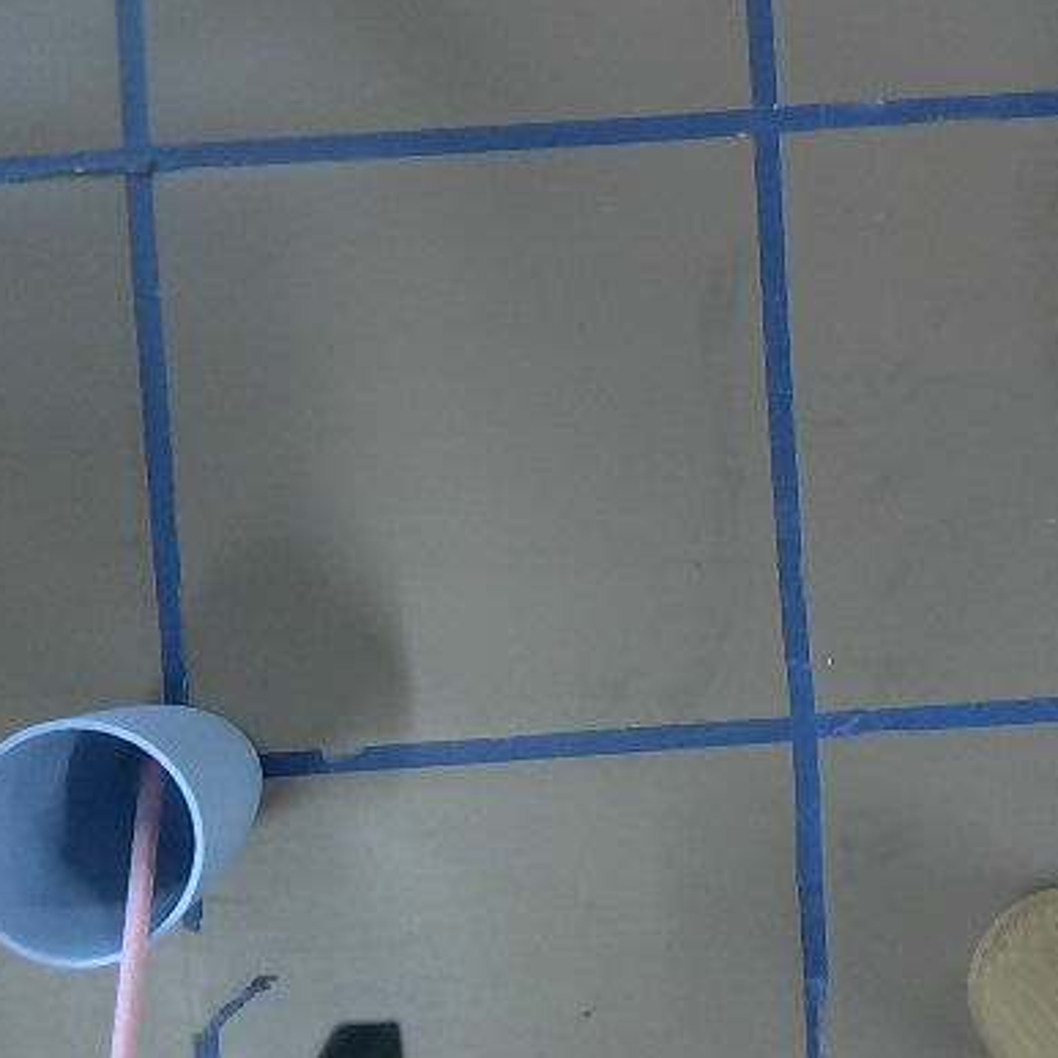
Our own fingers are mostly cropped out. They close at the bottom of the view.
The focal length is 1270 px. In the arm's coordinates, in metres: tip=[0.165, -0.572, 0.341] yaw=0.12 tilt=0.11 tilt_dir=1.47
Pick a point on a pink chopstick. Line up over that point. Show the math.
Pink chopstick: pixel (140, 898)
Where the gripper would land: (703, 732)
Error right in the picture ≈ -0.187 m
Error up in the picture ≈ -0.040 m
Picture right, in the arm's axes = (cos(yaw), sin(yaw)) = (cos(0.12), sin(0.12)) = (0.993, 0.120)
Picture up, in the arm's axes = (-sin(yaw), cos(yaw)) = (-0.120, 0.993)
Move = error right × picture right + error up × picture up = -0.187 × (0.993, 0.120) + (-0.040) × (-0.120, 0.993) = (-0.181, -0.062) m
Goal = tip + move = (0.165, -0.572) + (-0.181, -0.062) = (-0.016, -0.634) m
Length of the move = √((-0.181)² + (-0.062)²) = 0.191 m
Lined up to begin with (within 0.02 m)? 0.191 ≥ 0.02, so no
